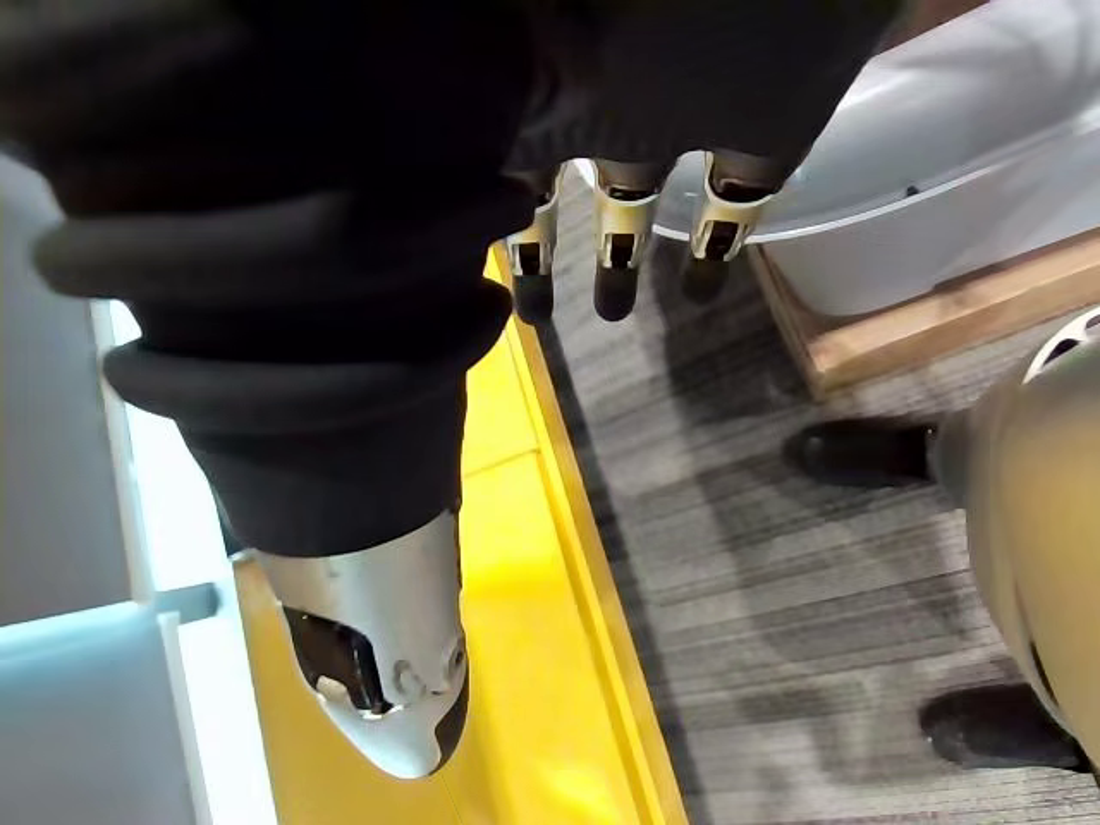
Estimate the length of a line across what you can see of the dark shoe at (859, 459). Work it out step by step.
Actual size ~ 6.7 cm
Edge pixels: (859, 420), (859, 487)
Size in pixels = 487 - 420 = 67 px
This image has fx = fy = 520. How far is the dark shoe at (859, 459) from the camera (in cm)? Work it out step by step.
Depth = focal length * actual size / size in pixels = 520 * 6.7 / 67 = 52.0 cm
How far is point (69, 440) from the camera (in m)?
0.831
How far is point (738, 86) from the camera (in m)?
0.070
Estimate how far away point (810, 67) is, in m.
0.070
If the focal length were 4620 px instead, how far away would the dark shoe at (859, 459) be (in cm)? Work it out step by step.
Depth = focal length * actual size / size in pixels = 4620 * 6.7 / 67 = 462.0 cm
